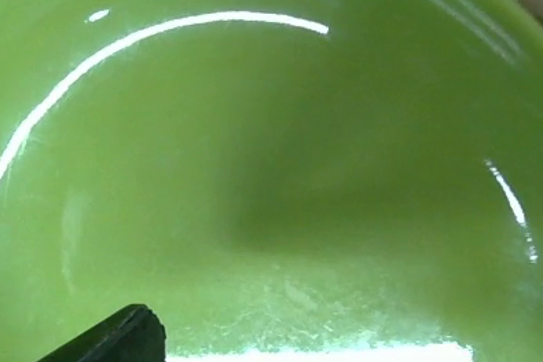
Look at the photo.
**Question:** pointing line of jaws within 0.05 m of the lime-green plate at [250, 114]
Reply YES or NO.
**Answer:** YES.

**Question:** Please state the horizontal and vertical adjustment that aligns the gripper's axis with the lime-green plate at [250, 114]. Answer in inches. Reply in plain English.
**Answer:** To center the lime-green plate at [250, 114] on the tool axis, the gripper moves 0.9 in left and 1.2 in up.

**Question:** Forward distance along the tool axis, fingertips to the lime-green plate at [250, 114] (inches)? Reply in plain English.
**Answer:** Depth-wise, along the approach, the lime-green plate at [250, 114] lies in front of the fingers by 1.1 in.

